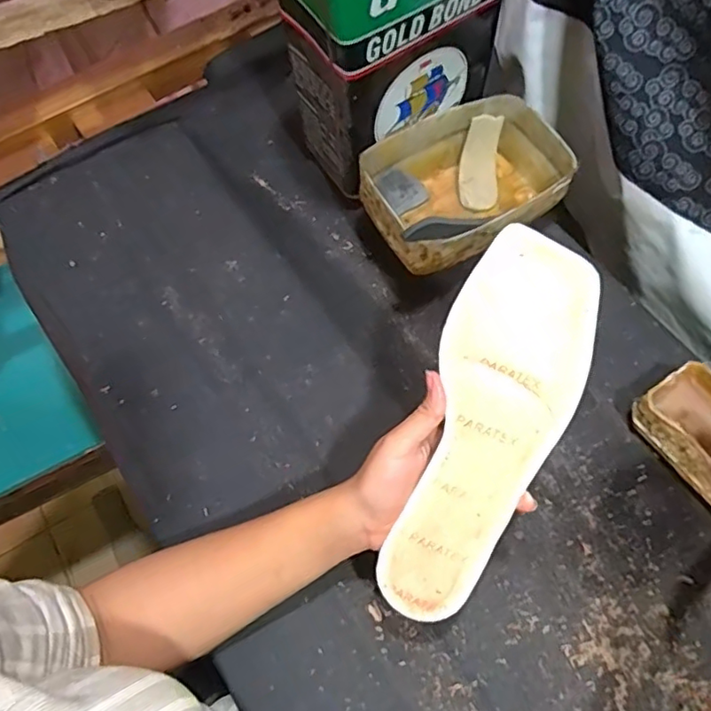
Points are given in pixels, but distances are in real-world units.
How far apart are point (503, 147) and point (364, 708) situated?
50.8 cm

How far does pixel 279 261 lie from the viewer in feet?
1.86

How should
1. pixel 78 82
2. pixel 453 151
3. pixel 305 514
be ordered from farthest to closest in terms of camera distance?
1. pixel 78 82
2. pixel 453 151
3. pixel 305 514

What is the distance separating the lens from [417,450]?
0.37 m

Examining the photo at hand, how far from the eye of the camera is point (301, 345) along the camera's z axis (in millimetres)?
529

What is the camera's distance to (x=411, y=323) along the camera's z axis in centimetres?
57.2

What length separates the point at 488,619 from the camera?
43.1cm

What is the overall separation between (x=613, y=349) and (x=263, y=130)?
43.6 centimetres

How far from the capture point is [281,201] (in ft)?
2.09

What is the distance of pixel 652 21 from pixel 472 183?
232 millimetres

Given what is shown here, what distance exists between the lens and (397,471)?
0.36 meters

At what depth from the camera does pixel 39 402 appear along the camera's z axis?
80.1 cm

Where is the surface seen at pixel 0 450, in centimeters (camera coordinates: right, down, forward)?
(-47.2, 12.7, 78.0)

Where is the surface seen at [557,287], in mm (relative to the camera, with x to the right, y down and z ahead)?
(124, -42, 360)

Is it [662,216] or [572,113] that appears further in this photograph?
[572,113]

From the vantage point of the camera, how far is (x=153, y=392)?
1.676 ft

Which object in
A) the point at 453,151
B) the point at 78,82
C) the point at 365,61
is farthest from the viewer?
the point at 78,82

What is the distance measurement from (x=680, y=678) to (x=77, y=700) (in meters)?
0.41

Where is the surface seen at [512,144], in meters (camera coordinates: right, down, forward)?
(0.156, -0.209, 0.581)

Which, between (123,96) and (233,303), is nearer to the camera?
(233,303)

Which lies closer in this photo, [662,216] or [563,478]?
[563,478]

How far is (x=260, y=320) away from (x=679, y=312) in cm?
49.5

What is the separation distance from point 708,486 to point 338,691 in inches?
12.28
